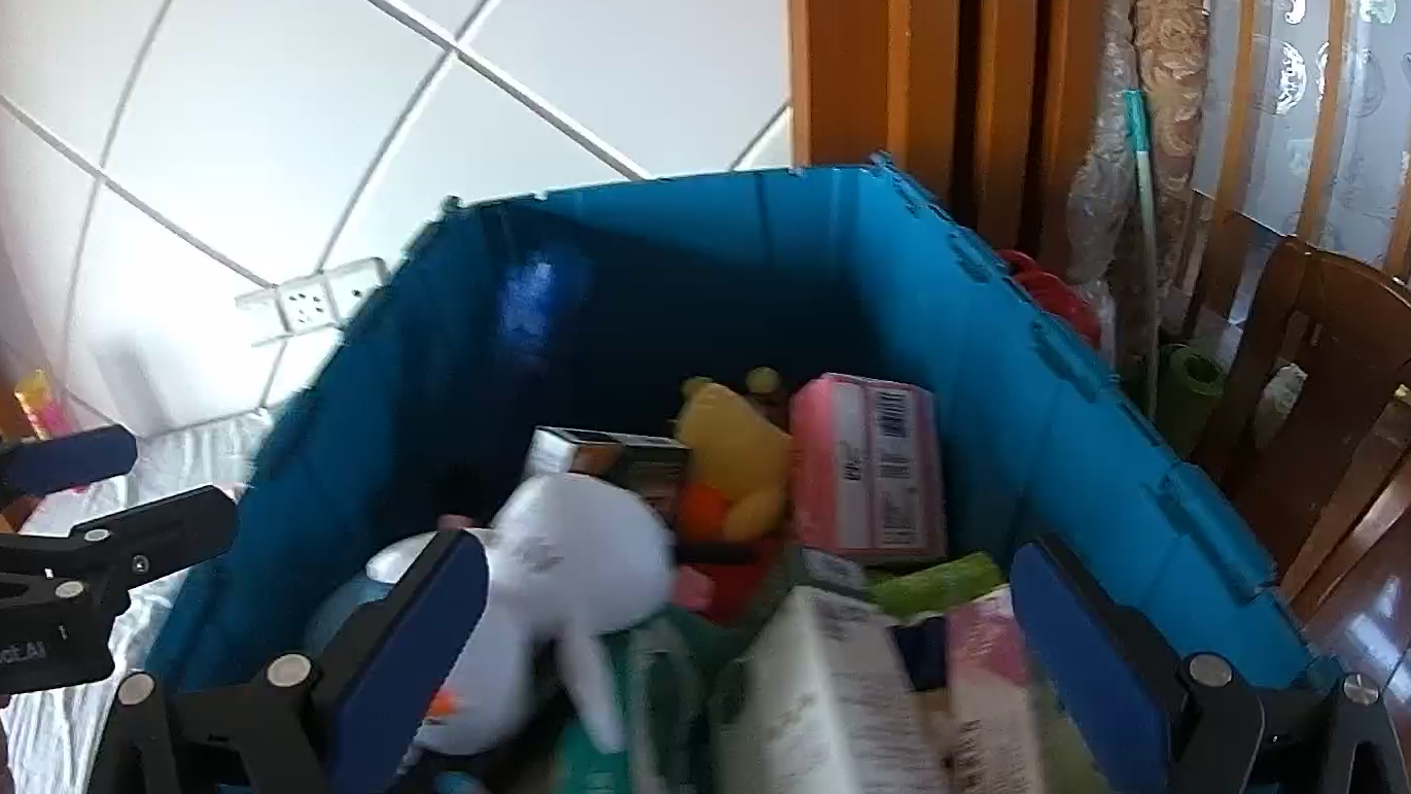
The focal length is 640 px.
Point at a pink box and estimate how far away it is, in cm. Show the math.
Pixel: (870, 469)
Edge pixels: (867, 378), (870, 565)
Apparent size = √((870 − 867)² + (565 − 378)²) = 187 px
Real size ≈ 11.7 cm
Depth = focal length × real size ÷ apparent size = 640 × 11.7 ÷ 187 = 40.0 cm
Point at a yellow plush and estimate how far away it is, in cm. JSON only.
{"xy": [735, 461], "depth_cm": 41.3}
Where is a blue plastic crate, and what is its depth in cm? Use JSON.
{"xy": [1104, 398], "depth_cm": 24.4}
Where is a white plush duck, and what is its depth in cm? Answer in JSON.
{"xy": [571, 584], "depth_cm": 18.8}
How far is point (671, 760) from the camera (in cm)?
17.8
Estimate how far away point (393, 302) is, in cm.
37.1
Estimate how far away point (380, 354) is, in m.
0.34
